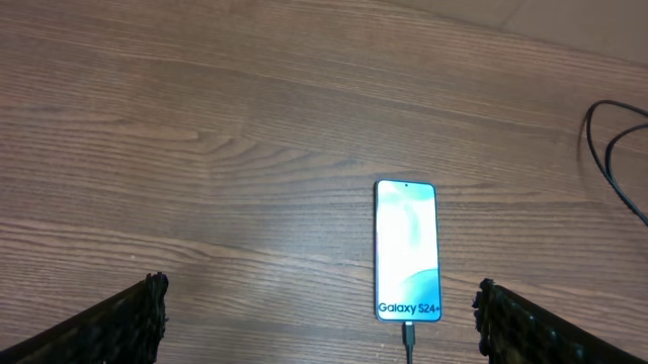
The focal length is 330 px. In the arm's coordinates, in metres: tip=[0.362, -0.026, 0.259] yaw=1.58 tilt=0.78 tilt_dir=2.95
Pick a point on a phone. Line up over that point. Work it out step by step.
Phone: at (408, 269)
Where the gripper would land: (273, 288)
Error right in the image ≈ 0.147 m
Error up in the image ≈ 0.023 m
Image right, in the arm's axes = (cos(yaw), sin(yaw)) = (cos(1.58), sin(1.58)) = (-0.009, 1.000)
Image up, in the arm's axes = (-sin(yaw), cos(yaw)) = (-1.000, -0.009)
Move = error right * image right + error up * image up = 0.147 * (-0.009, 1.000) + 0.023 * (-1.000, -0.009) = (-0.024, 0.147) m
New position = tip + move = (0.362, -0.026) + (-0.024, 0.147) = (0.338, 0.121) m
Length of the move = sqrt((-0.024)^2 + 0.147^2) = 0.149 m
Already lined up (within 0.02 m)? 0.149 >= 0.02, so no
